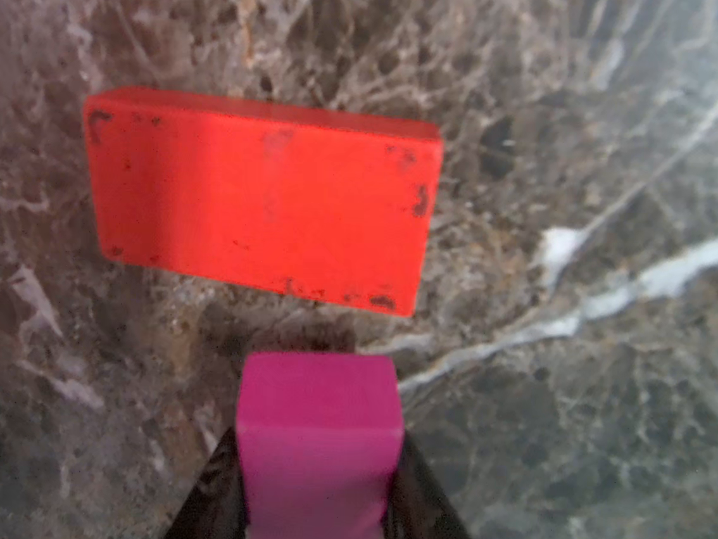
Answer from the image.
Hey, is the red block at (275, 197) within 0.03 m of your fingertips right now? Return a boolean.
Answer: False
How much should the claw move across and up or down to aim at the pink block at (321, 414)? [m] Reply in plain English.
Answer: Adjust 0.001 m right and 0.023 m up.
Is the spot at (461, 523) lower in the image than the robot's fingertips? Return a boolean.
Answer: True.
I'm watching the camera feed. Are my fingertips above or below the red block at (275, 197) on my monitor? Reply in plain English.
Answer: The fingertips appear below the red block at (275, 197) in the photo.
